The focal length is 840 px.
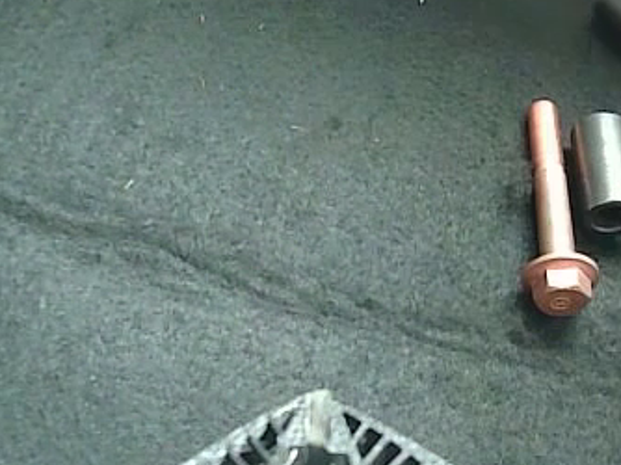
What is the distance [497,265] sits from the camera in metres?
0.229

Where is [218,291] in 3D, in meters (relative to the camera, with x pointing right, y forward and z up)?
(-0.022, 0.206, -0.014)

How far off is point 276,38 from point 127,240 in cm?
8.3

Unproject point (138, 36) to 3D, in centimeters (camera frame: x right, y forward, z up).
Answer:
(-4.7, 24.3, 5.4)

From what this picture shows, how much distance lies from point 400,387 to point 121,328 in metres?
0.067

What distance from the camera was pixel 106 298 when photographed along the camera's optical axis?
19.9cm

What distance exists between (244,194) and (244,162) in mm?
10

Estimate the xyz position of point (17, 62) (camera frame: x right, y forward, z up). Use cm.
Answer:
(-7.4, 22.9, 4.3)

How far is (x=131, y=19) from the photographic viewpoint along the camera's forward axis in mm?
246

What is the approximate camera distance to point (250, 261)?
8.37 inches

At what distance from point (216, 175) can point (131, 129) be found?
0.025m

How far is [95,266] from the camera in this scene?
20.3cm

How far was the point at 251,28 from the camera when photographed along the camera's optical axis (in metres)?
0.255

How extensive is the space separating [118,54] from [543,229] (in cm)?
12.5

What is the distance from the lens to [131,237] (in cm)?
20.9

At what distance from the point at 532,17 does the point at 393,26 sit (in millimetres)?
54

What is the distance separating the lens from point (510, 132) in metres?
0.257

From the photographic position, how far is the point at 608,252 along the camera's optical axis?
0.791ft
